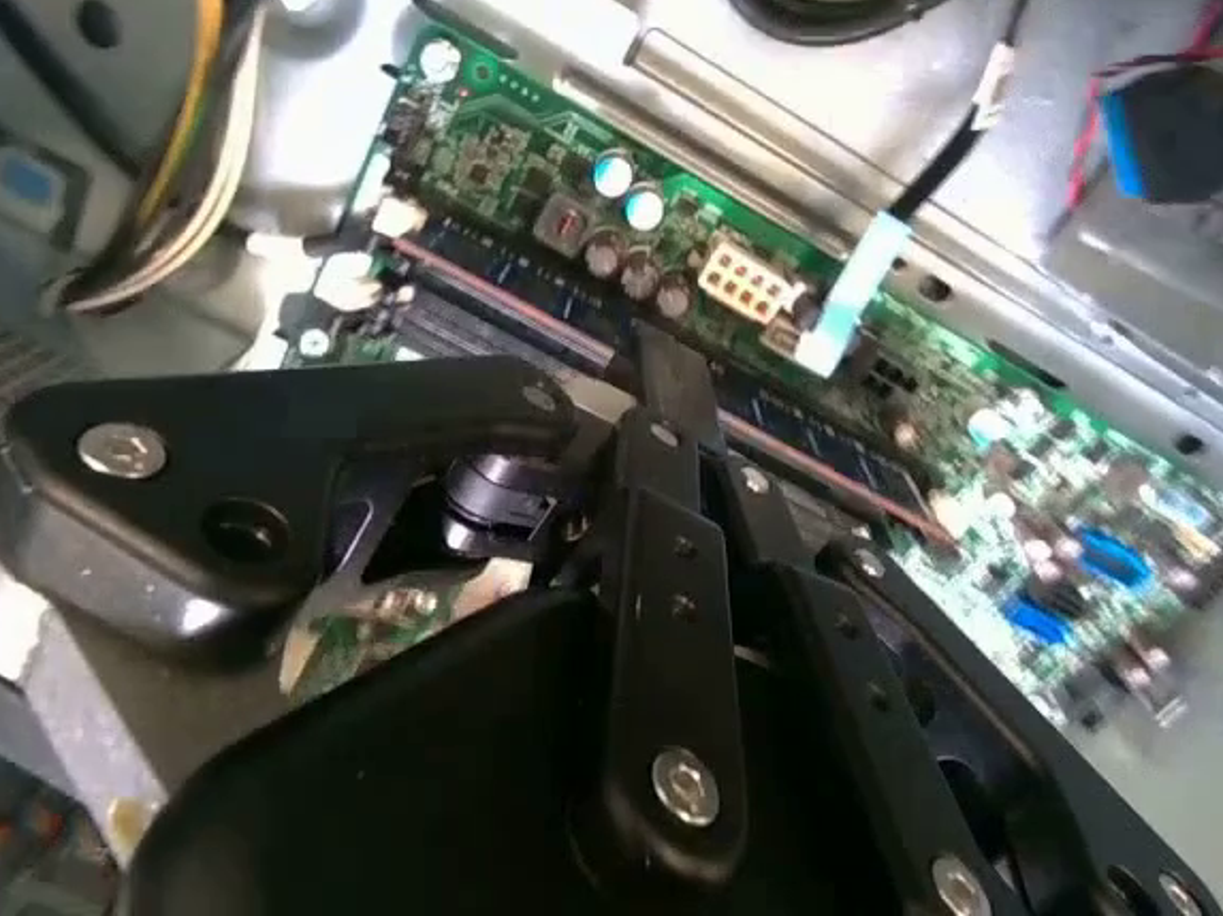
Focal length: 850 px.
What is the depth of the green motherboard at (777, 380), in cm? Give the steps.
Actual size ≈ 24.2 cm
Opposite edges: (359, 186), (1220, 587)
Size in pixels = √((1220 − 359)² + (587 − 186)²) = 950 px
Distance = focal length × actual size / size in pixels = 850 × 24.2 / 950 = 21.7 cm
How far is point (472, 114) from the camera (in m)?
0.182
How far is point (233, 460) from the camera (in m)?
0.075
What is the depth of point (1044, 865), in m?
0.081
